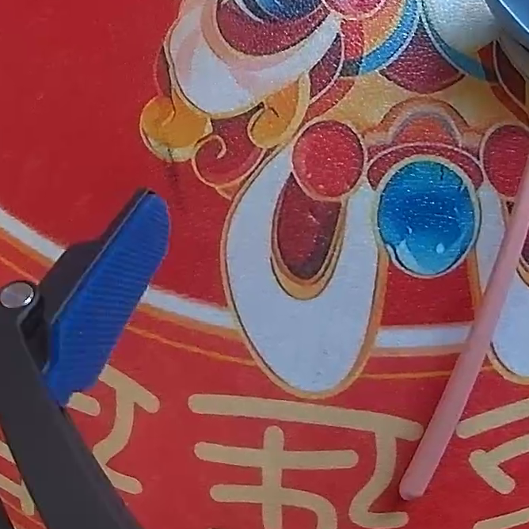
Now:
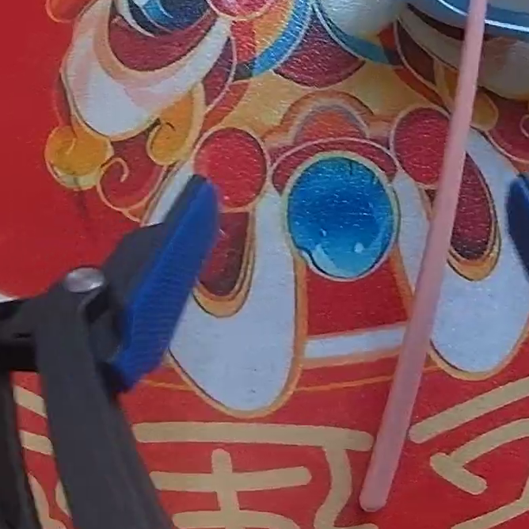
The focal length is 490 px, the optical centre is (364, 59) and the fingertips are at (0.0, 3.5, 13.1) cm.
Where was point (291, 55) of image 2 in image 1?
[396, 59]
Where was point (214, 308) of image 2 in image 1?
[294, 290]
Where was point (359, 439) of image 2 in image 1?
[410, 429]
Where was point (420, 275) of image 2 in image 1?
[490, 280]
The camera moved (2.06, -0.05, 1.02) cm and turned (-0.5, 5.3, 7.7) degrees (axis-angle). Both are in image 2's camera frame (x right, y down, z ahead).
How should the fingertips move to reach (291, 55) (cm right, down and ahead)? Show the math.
Match in image 1: (396, 59)
Lens distortion: small
Without the rotation = (396, 59) rotated by (0.5, -5.3, -7.7) degrees = (350, 53)
Shift in x = 350 - 291 = 59 px
Pixels from centre = 350 - 364 = -14 px
Depth = (focal length × move right - pixels from centre × move ahead) / shift = (490 × 2.06 - (-14) × 1.02) / 59 = (1009.4 - (-14.28)) / 59 = 1023.68 / 59 = 17.4 cm
Right of the camera = (x - centre x) × depth / focal length = (291 - 364) × 17.4 / 490 = -2.6 cm
Down from the camera = (y - centre y) × depth / focal length = (55 - 59) × 17.4 / 490 = -0.1 cm
From the fingertips = (right, down, depth) - fingertips = (-2.6, -0.1, 17.4) - (0.0, 3.5, 13.1) = (-2.6, -3.6, 4.3) cm
Is that point where the fingertips would close? no
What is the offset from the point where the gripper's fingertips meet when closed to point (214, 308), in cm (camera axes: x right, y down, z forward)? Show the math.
Match in image 1: (294, 290)
Lens distortion: too large to triangulate
Estimated depth ≈ 13.0 cm
Right of the camera ≈ -4.6 cm
Down from the camera ≈ 7.6 cm
From the fingertips = (right, down, depth) - fingertips = (-4.6, 7.6, 13.0) - (0.0, 3.5, 13.1) = (-4.6, 4.1, -0.1) cm
Is that point where the fingertips would close? no
